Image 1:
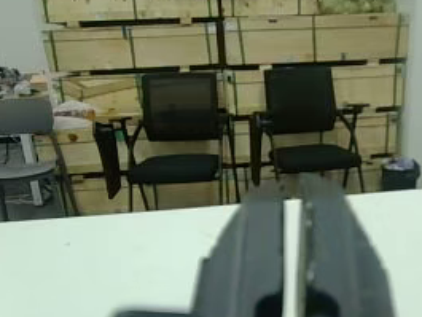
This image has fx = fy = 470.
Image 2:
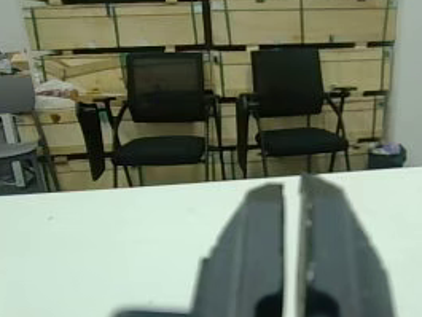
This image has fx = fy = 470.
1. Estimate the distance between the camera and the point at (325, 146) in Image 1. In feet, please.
About 9.8ft
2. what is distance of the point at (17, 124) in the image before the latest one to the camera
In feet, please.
About 10.0ft
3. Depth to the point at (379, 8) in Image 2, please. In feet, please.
About 10.5ft
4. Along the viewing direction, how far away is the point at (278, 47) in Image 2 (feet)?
About 9.7ft
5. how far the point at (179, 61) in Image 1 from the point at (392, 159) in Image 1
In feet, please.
About 5.2ft
